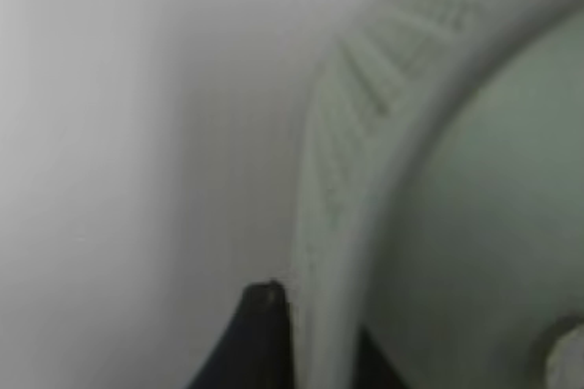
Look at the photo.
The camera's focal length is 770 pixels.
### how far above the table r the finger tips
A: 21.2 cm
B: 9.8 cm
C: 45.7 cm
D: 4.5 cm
D

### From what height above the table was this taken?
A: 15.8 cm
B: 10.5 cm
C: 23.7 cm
A

